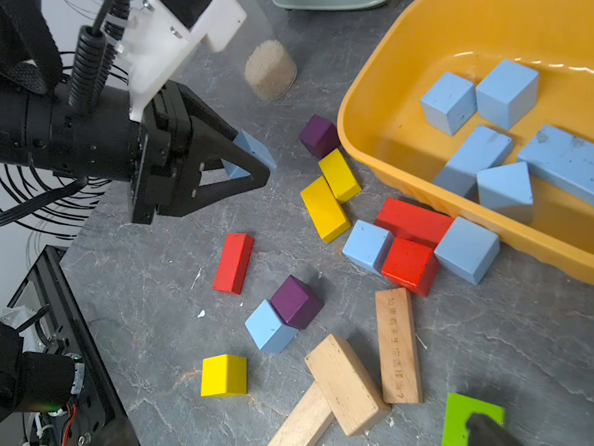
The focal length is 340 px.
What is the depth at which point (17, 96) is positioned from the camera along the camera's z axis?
0.19m

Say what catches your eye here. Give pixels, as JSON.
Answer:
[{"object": "green cube", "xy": [463, 410]}]

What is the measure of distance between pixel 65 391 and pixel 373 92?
0.47 m

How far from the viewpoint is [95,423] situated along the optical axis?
0.38m

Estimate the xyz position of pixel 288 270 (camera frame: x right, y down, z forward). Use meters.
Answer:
(-0.008, 0.045, 0.336)

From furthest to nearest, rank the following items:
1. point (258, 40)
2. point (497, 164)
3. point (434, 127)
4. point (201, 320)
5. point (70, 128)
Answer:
point (258, 40) → point (201, 320) → point (434, 127) → point (497, 164) → point (70, 128)

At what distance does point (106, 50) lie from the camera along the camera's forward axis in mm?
175

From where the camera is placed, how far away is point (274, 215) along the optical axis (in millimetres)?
375

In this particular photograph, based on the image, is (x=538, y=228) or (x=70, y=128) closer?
(x=70, y=128)

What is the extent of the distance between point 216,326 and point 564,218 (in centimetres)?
31.3

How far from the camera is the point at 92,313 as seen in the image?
0.49 metres

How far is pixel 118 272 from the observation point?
1.621 ft

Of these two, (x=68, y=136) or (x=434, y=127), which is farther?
(x=434, y=127)

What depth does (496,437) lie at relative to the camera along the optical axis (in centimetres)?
8.0

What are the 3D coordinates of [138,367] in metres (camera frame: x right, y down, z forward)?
(-0.185, 0.158, 0.396)

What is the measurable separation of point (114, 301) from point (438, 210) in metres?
0.43

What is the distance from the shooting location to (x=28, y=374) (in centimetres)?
38.0

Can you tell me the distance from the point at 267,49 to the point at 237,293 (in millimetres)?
265
